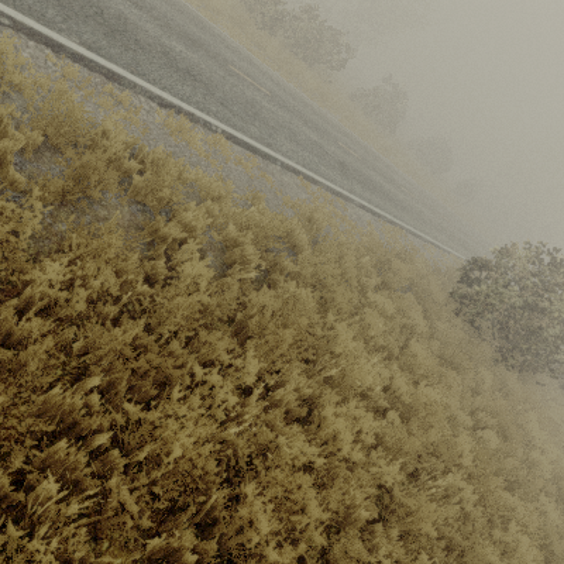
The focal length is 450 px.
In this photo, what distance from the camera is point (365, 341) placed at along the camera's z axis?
773 cm

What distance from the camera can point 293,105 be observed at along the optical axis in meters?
15.1

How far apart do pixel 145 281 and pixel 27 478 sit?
2483 mm

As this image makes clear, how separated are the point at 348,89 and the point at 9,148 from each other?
3439cm

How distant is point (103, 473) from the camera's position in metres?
3.49

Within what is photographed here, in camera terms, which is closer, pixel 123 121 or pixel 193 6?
pixel 123 121

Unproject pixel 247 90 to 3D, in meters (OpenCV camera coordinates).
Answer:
(-0.90, -5.17, 11.82)

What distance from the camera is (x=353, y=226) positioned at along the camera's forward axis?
38.7ft

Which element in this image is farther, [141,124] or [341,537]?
[141,124]

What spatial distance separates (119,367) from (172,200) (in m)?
2.61

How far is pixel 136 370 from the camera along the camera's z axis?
3818 millimetres

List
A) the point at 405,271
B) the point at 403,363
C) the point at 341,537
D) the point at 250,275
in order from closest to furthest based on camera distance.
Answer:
1. the point at 341,537
2. the point at 250,275
3. the point at 403,363
4. the point at 405,271

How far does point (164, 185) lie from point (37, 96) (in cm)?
182

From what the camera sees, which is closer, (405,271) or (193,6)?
(405,271)

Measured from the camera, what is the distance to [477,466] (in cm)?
724

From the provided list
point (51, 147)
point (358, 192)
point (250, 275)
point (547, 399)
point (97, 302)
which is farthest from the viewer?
point (547, 399)

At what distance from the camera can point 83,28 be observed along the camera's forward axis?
7152 mm

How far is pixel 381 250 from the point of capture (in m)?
10.3

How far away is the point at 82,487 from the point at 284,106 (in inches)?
502

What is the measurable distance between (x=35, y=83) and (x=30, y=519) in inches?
195

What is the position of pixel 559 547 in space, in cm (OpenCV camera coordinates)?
(456, 431, 750)

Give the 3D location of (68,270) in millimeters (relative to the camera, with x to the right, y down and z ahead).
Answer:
(-1879, -127, 4126)

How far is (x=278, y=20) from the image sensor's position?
2125 centimetres
